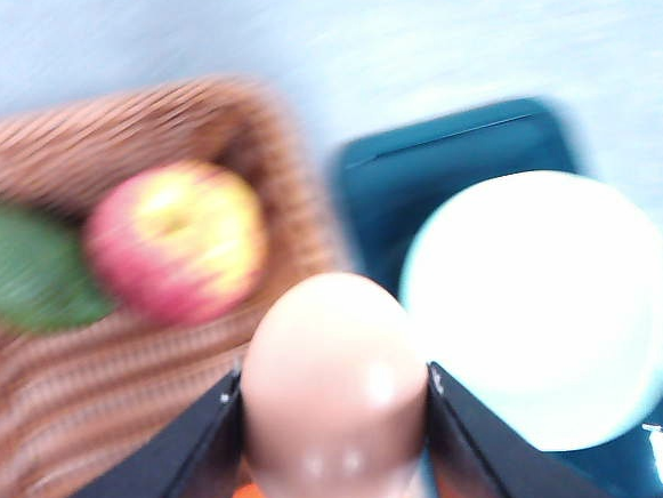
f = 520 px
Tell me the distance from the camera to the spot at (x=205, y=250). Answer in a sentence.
Measured from the camera, the spot at (x=205, y=250) is 22.4 cm away.
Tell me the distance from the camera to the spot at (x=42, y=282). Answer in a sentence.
Measured from the camera, the spot at (x=42, y=282) is 23.1 cm away.
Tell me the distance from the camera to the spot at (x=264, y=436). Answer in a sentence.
Measured from the camera, the spot at (x=264, y=436) is 10.6 cm away.
